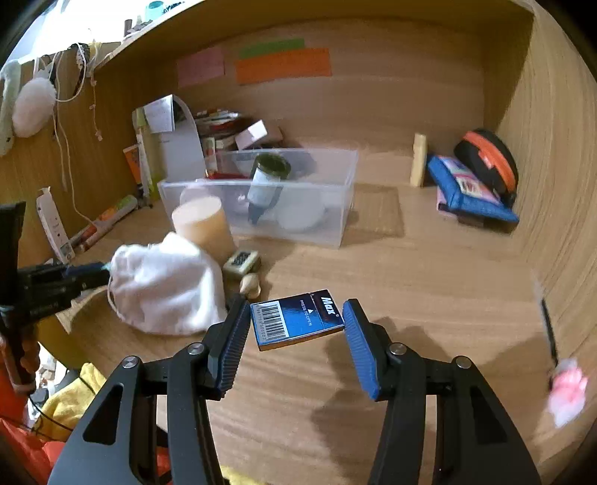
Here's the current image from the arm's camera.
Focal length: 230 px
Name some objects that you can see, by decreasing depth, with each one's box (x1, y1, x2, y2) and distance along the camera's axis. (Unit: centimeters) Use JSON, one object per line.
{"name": "white narrow box", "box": [235, 120, 282, 150], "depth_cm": 39.1}
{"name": "small beige wooden object", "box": [410, 133, 427, 187], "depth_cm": 33.2}
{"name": "blue plastic packet", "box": [428, 155, 519, 223], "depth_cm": 23.5}
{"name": "clear plastic bin", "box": [158, 149, 358, 247], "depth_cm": 22.8}
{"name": "bottle with dark cap", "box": [247, 153, 291, 225], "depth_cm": 22.5}
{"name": "small beige wooden object", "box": [172, 196, 236, 266], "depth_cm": 19.7}
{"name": "small beige wooden object", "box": [240, 273, 261, 300], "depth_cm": 19.3}
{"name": "white cloth bag", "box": [108, 232, 227, 335], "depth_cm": 16.2}

